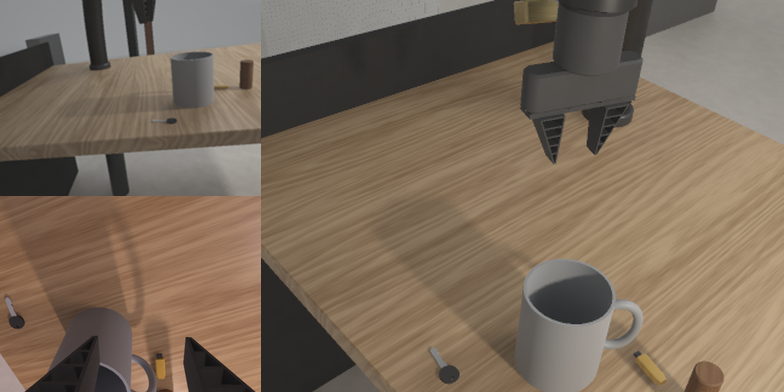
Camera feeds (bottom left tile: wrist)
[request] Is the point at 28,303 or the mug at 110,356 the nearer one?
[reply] mug at 110,356
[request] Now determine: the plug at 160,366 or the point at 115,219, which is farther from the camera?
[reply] plug at 160,366
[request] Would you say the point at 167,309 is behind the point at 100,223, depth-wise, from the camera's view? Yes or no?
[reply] yes
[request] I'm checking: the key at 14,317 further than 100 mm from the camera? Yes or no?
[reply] yes
